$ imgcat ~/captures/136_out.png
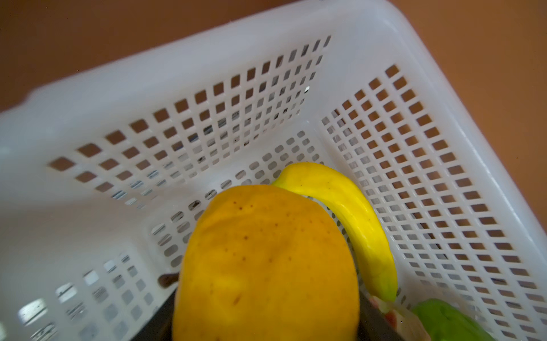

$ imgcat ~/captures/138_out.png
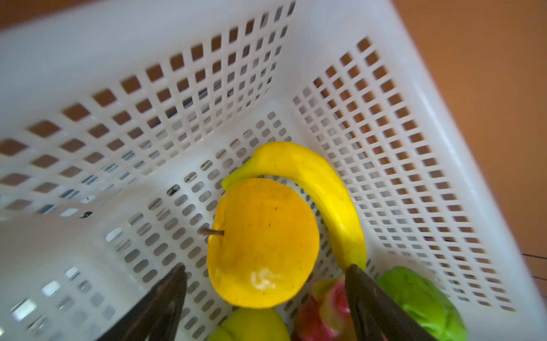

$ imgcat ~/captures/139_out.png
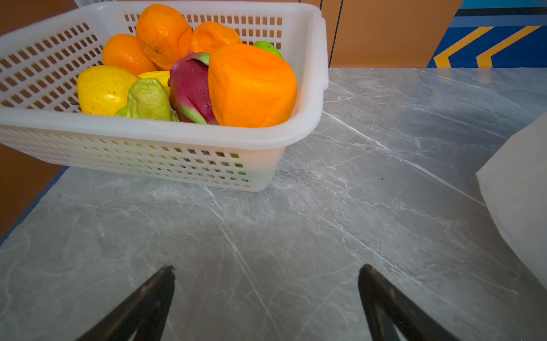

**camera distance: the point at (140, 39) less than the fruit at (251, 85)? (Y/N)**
N

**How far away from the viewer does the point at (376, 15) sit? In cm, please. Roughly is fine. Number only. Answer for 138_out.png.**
12

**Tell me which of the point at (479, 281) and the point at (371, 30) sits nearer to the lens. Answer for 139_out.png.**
point at (479, 281)

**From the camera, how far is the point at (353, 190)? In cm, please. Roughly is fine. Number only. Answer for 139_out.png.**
20

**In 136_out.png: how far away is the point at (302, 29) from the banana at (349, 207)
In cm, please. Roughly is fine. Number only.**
13

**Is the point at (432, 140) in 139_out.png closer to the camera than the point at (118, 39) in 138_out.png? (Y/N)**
N

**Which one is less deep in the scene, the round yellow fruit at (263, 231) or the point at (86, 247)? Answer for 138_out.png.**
round yellow fruit at (263, 231)

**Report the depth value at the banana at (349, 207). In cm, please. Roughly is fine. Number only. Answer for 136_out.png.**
17

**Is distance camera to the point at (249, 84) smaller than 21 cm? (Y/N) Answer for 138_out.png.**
Y

